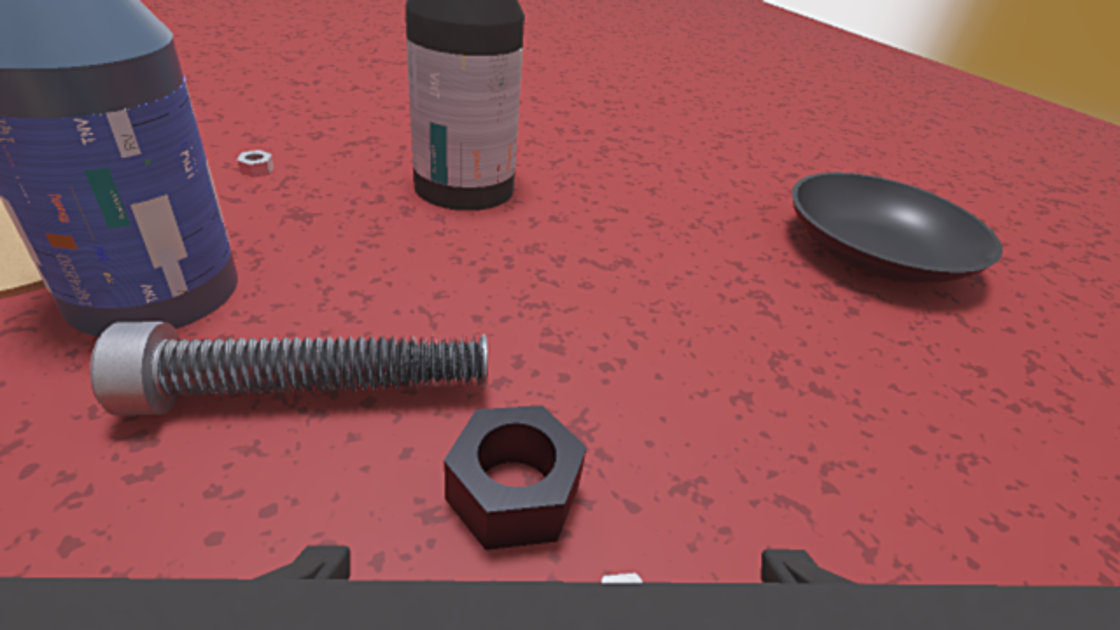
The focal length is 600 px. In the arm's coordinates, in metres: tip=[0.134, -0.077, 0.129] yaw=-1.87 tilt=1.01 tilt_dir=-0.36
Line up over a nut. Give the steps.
Nut: at (513, 506)
Spot straight below the gripper: below the picture
Gap right in the picture ≈ -0.010 m
Gap up in the picture ≈ 0.029 m
Picture right, in the arm's axes = (cos(yaw), sin(yaw)) = (cos(-1.87), sin(-1.87)) = (-0.295, -0.956)
Picture up, in the arm's axes = (-sin(yaw), cos(yaw)) = (0.956, -0.295)
Move = gap right × picture right + gap up × picture up = -0.010 × (-0.295, -0.956) + 0.029 × (0.956, -0.295) = (0.031, 0.001) m
New position = tip + move = (0.134, -0.077) + (0.031, 0.001) = (0.165, -0.076) m
Length of the move = √(0.031² + 0.001²) = 0.031 m
Lined up before the move (within 0.02 m)? 0.031 ≥ 0.02, so no
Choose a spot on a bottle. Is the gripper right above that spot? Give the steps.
Bottle: at (107, 165)
Spot straight below the gripper: below the picture
Gap right in the picture ≈ -0.151 m
Gap up in the picture ≈ 0.113 m
Picture right, in the arm's axes = (cos(yaw), sin(yaw)) = (cos(-1.87), sin(-1.87)) = (-0.295, -0.956)
Picture up, in the arm's axes = (-sin(yaw), cos(yaw)) = (0.956, -0.295)
Move = gap right × picture right + gap up × picture up = -0.151 × (-0.295, -0.956) + 0.113 × (0.956, -0.295) = (0.153, 0.111) m
New position = tip + move = (0.134, -0.077) + (0.153, 0.111) = (0.287, 0.034) m
Length of the move = √(0.153² + 0.111²) = 0.189 m
Lined up (within 0.02 m)? 0.189 ≥ 0.02, so no
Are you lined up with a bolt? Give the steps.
Bolt: at (172, 368)
Spot straight below the gripper: below the picture
Gap right in the picture ≈ -0.124 m
Gap up in the picture ≈ 0.073 m
Picture right, in the arm's axes = (cos(yaw), sin(yaw)) = (cos(-1.87), sin(-1.87)) = (-0.295, -0.956)
Picture up, in the arm's axes = (-sin(yaw), cos(yaw)) = (0.956, -0.295)
Move = gap right × picture right + gap up × picture up = -0.124 × (-0.295, -0.956) + 0.073 × (0.956, -0.295) = (0.106, 0.097) m
New position = tip + move = (0.134, -0.077) + (0.106, 0.097) = (0.240, 0.020) m
Length of the move = √(0.106² + 0.097²) = 0.144 m
Lined up (within 0.02 m)? 0.144 ≥ 0.02, so no
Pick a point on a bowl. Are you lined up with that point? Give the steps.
Bowl: at (893, 228)
Spot straight below the gripper: below the picture
Gap right in the picture ≈ 0.211 m
Gap up in the picture ≈ 0.253 m
Picture right, in the arm's axes = (cos(yaw), sin(yaw)) = (cos(-1.87), sin(-1.87)) = (-0.295, -0.956)
Picture up, in the arm's axes = (-sin(yaw), cos(yaw)) = (0.956, -0.295)
Move = gap right × picture right + gap up × picture up = 0.211 × (-0.295, -0.956) + 0.253 × (0.956, -0.295) = (0.180, -0.276) m
New position = tip + move = (0.134, -0.077) + (0.180, -0.276) = (0.314, -0.353) m
Length of the move = √(0.180² + (-0.276)²) = 0.330 m
Lined up (within 0.02 m)? 0.330 ≥ 0.02, so no
